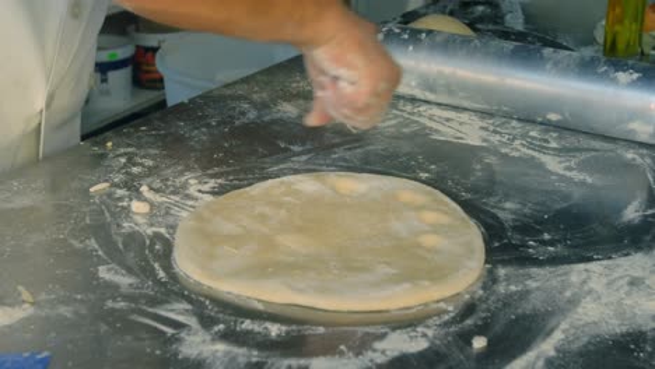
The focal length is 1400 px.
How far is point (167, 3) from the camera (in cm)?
131.2
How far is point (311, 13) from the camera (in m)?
1.359
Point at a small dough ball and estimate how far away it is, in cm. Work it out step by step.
Position in the image: (442, 24)
Endpoints: (409, 24), (475, 34)
Size in the image = sqrt((475 - 409)^2 + (34 - 24)^2) = 67 px
Real size: about 9.2 cm
Depth = focal length * real size / size in the image = 1400 * 9.2 / 67 = 192.2 cm
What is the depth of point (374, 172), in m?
1.598
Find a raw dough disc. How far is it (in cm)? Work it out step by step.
Position in the image: (333, 243)
Endpoints: (177, 241), (482, 246)
Size in the image = sqrt((482 - 177)^2 + (246 - 241)^2) = 305 px
Real size: about 31.4 cm
Depth = focal length * real size / size in the image = 1400 * 31.4 / 305 = 144.1 cm
